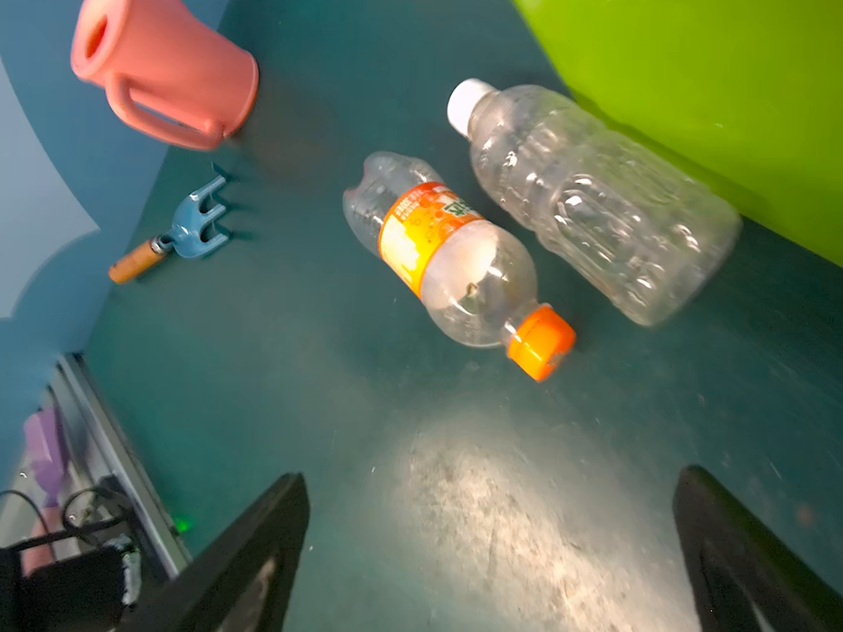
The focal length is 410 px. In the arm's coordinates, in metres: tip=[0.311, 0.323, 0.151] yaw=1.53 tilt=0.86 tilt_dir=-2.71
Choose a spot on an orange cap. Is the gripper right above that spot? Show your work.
Orange cap: at (545, 337)
Going straight down, the gripper lands at: (596, 429)
Offset right in the image: about -0.011 m
Offset up in the image: about 0.041 m
Image right, in the arm's axes = (cos(yaw), sin(yaw)) = (cos(1.53), sin(1.53)) = (0.041, 0.999)
Image up, in the arm's axes = (-sin(yaw), cos(yaw)) = (-0.999, 0.041)
Move = offset right * image right + offset up * image up = -0.011 * (0.041, 0.999) + 0.041 * (-0.999, 0.041) = (-0.041, -0.009) m
Goal = tip + move = (0.311, 0.323) + (-0.041, -0.009) = (0.270, 0.314) m
Distance to move = sqrt((-0.041)^2 + (-0.009)^2) = 0.042 m
Lined up (within 0.02 m)? 0.042 >= 0.02, so no
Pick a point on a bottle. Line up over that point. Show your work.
Bottle: at (460, 261)
Going straight down, the gripper lands at: (596, 429)
Offset right in the image: about -0.047 m
Offset up in the image: about 0.076 m
Image right, in the arm's axes = (cos(yaw), sin(yaw)) = (cos(1.53), sin(1.53)) = (0.041, 0.999)
Image up, in the arm's axes = (-sin(yaw), cos(yaw)) = (-0.999, 0.041)
Move = offset right * image right + offset up * image up = -0.047 * (0.041, 0.999) + 0.076 * (-0.999, 0.041) = (-0.078, -0.044) m
Goal = tip + move = (0.311, 0.323) + (-0.078, -0.044) = (0.233, 0.279) m
Distance to move = sqrt((-0.078)^2 + (-0.044)^2) = 0.090 m
Lined up before moving (within 0.02 m)? 0.090 >= 0.02, so no
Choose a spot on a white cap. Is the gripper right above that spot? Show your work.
White cap: at (472, 89)
Going straight down, the gripper lands at: (596, 429)
Offset right in the image: about -0.044 m
Offset up in the image: about 0.172 m
Image right, in the arm's axes = (cos(yaw), sin(yaw)) = (cos(1.53), sin(1.53)) = (0.041, 0.999)
Image up, in the arm's axes = (-sin(yaw), cos(yaw)) = (-0.999, 0.041)
Move = offset right * image right + offset up * image up = -0.044 * (0.041, 0.999) + 0.172 * (-0.999, 0.041) = (-0.174, -0.037) m
Goal = tip + move = (0.311, 0.323) + (-0.174, -0.037) = (0.137, 0.286) m
Distance to move = sqrt((-0.174)^2 + (-0.037)^2) = 0.178 m
Lined up (within 0.02 m)? 0.178 >= 0.02, so no
